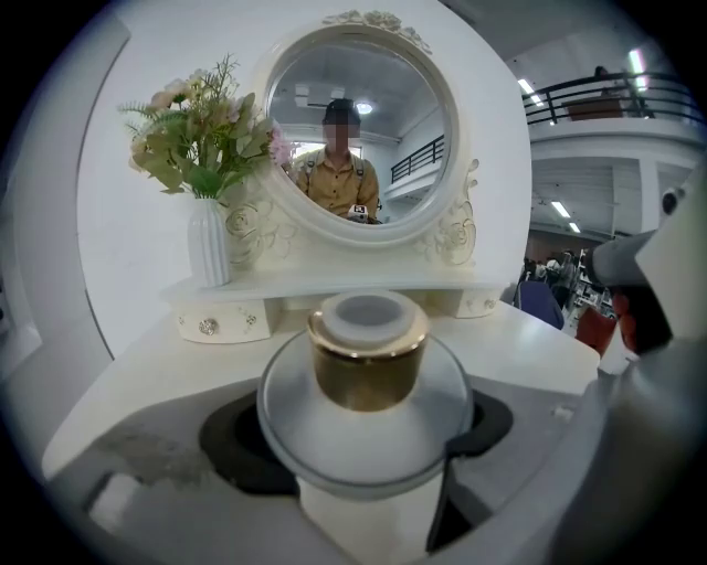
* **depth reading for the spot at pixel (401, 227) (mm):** 351
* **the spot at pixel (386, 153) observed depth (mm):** 4203
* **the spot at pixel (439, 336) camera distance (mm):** 285
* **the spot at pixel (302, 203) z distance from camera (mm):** 285
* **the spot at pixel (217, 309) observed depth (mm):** 199
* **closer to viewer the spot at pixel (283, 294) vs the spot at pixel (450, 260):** spot at pixel (283, 294)
